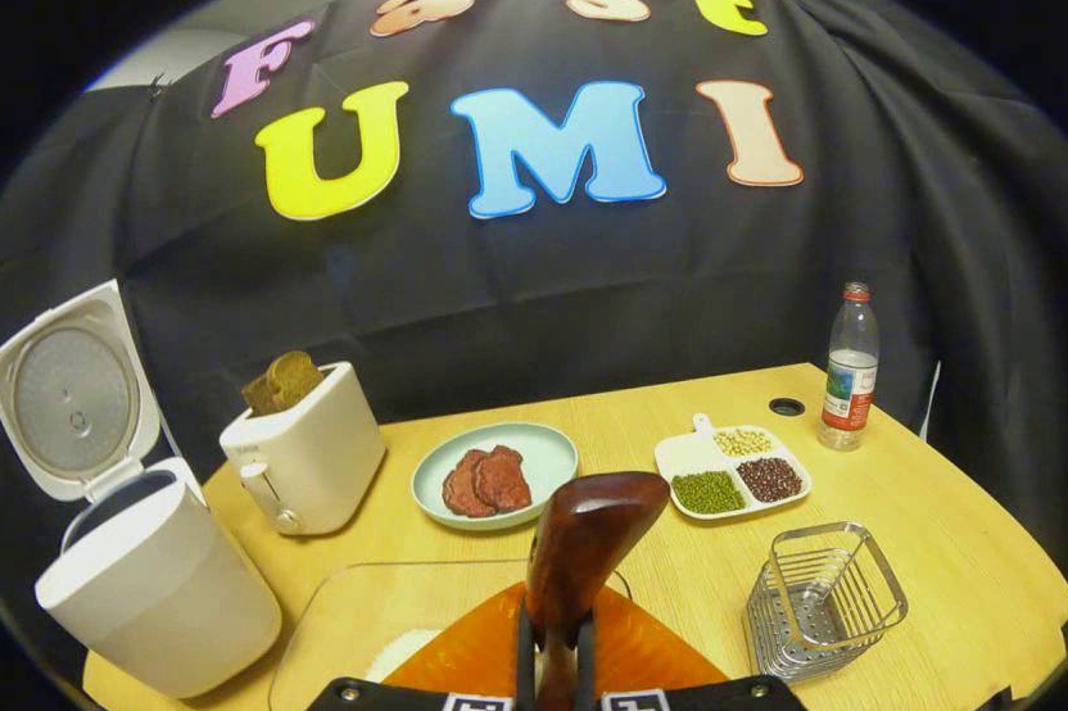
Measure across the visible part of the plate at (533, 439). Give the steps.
Actual size ≈ 21.3 cm
Opposite edges: (413, 488), (578, 464)
Size in the image = √((578 - 413)² + (488 - 464)²) = 167 px
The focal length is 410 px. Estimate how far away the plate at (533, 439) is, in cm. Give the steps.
Depth = focal length × actual size / size in the image = 410 × 21.3 / 167 = 52.3 cm
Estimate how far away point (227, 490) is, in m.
0.577
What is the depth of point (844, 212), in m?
0.621
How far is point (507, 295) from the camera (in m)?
0.733
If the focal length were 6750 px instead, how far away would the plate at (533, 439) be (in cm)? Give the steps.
Depth = focal length × actual size / size in the image = 6750 × 21.3 / 167 = 860.9 cm
